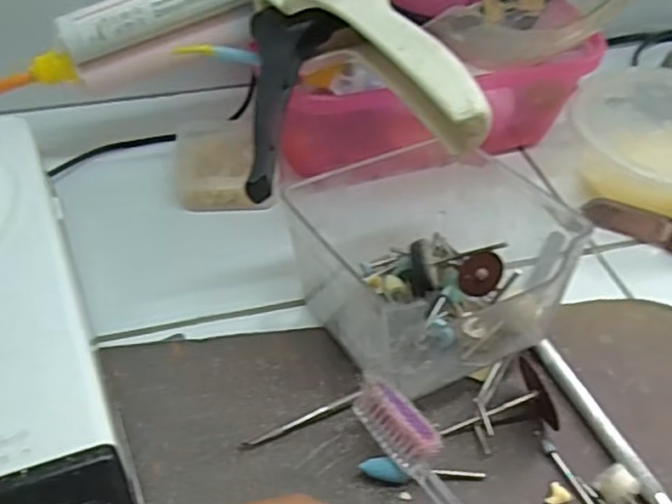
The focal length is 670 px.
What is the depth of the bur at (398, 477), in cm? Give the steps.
Endpoints: (360, 462), (478, 481)
True size: about 4.7 cm
Apparent size = sqrt((478 - 360)^2 + (481 - 462)^2) = 120 px
Distance = focal length * true size / apparent size = 670 * 4.7 / 120 = 26.2 cm
